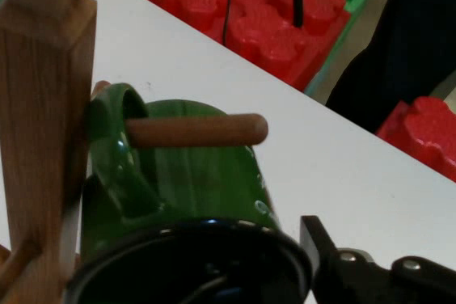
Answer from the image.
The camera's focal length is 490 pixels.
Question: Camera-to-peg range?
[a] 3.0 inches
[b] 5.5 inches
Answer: b

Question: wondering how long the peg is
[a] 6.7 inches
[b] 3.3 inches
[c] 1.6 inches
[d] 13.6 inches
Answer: c

